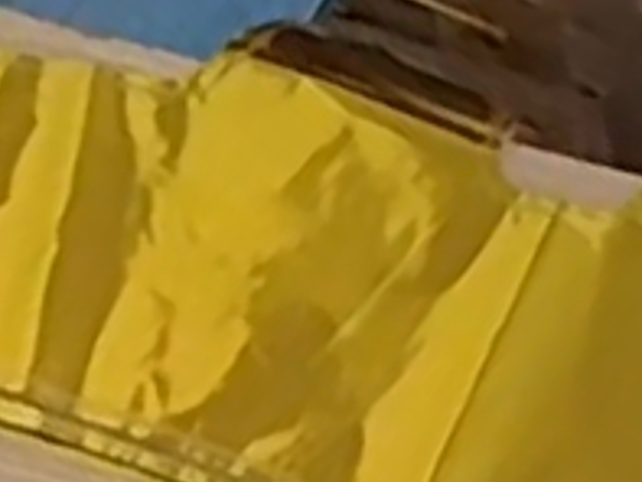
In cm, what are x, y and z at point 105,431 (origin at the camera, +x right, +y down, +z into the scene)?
(-6.0, 5.3, 52.4)

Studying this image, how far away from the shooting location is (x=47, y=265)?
557mm

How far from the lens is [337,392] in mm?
521

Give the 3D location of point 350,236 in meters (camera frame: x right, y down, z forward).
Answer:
(0.009, -0.001, 0.551)

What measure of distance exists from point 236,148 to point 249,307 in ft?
0.212

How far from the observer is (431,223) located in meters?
0.549

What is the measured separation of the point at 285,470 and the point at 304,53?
0.553 feet

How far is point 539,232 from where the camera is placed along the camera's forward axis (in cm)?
54.4

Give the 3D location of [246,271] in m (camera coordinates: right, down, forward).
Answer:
(-0.022, 0.009, 0.549)

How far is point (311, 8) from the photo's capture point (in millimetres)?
646

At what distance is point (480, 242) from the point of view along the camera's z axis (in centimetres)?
54.3

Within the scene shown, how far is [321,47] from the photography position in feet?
2.053

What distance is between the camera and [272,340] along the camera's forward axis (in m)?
0.534

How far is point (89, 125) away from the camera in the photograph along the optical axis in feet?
1.925

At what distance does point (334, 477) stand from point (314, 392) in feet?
0.089
